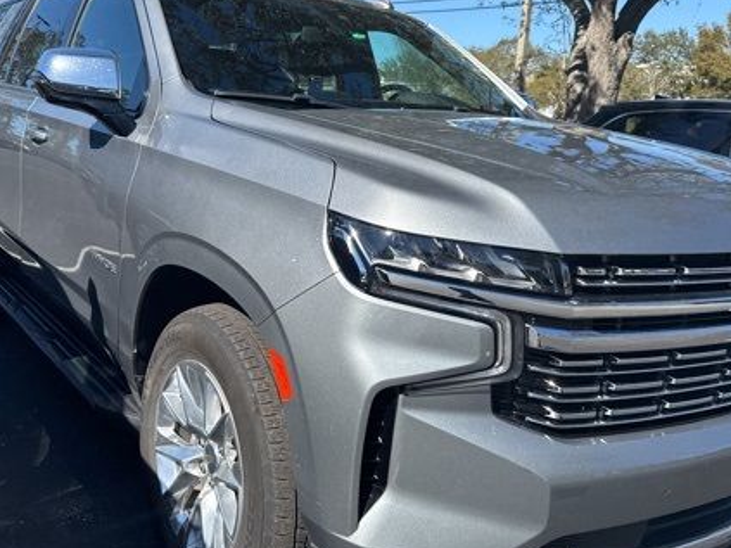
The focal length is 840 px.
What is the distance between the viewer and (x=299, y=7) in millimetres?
3541

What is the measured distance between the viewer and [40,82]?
3.00m

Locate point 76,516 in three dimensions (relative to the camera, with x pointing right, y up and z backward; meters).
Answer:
(-1.04, -0.87, -3.02)

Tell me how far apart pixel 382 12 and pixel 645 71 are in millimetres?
63115

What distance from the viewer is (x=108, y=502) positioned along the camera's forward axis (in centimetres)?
313

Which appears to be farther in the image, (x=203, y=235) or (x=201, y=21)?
(x=201, y=21)

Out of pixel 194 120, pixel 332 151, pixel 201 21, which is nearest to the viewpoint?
pixel 332 151

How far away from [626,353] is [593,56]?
474 inches

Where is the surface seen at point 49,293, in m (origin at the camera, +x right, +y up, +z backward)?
(-1.43, -0.09, -3.73)

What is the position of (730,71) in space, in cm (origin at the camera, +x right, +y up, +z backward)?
(1951, 1086, -4532)

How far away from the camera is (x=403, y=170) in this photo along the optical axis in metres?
2.06

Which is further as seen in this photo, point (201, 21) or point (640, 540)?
point (201, 21)

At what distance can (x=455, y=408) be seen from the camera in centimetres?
185

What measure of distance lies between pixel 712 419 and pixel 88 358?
2296mm

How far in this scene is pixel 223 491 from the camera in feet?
7.85

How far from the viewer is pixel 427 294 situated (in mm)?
1858

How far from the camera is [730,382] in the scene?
224cm

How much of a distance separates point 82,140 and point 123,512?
4.61 feet

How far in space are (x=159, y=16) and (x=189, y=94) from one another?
0.49 m

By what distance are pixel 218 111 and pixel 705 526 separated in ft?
5.98

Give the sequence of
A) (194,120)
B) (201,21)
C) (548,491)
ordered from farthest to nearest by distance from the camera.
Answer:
(201,21) > (194,120) > (548,491)

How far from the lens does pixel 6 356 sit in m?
4.52

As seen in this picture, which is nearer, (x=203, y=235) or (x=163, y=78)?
(x=203, y=235)
